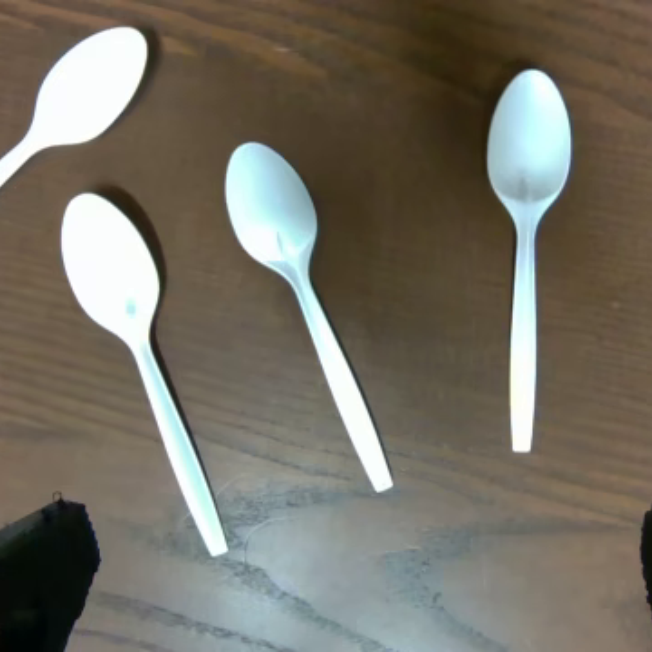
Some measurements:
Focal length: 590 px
Input: Of the white handle at pixel (x=172, y=433) and the white utensil at pixel (x=96, y=73), which is nearer to your fingertips?
Output: white handle
Input: Determine whether the gripper is lined up with the white plastic spoon at pixel (x=527, y=156) to a tolerance of 3 cm.
Output: no
Input: Say the depth of the white plastic spoon at pixel (x=527, y=156). I need it in cm. No need to be exact.
Output: 26
